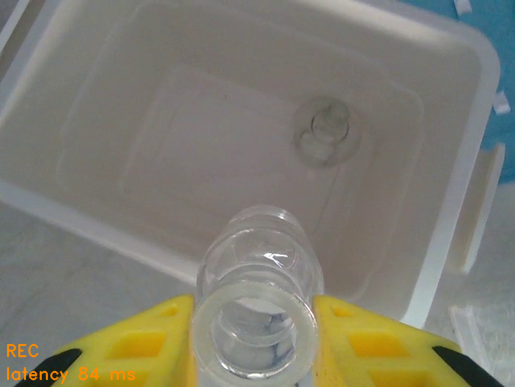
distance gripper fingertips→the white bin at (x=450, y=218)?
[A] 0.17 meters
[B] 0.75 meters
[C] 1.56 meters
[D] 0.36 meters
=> A
